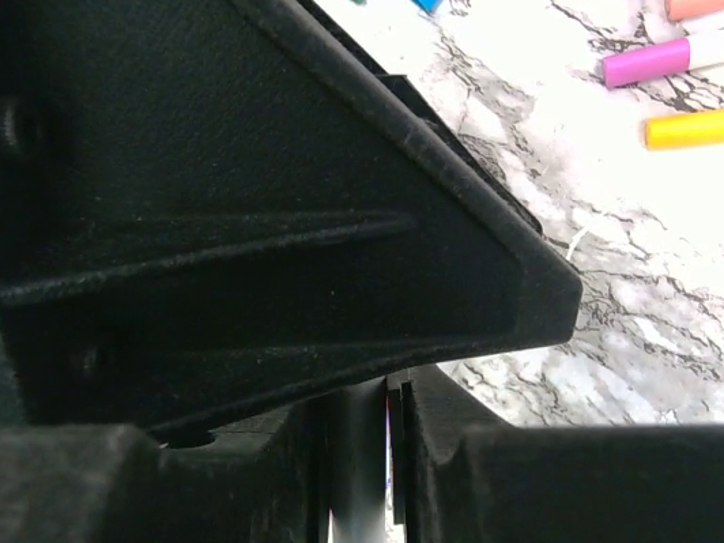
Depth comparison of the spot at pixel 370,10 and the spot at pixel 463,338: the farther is the spot at pixel 370,10.
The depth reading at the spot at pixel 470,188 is 71 mm.
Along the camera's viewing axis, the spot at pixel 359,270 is 73 mm out.
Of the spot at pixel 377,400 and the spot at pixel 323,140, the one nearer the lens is the spot at pixel 323,140.
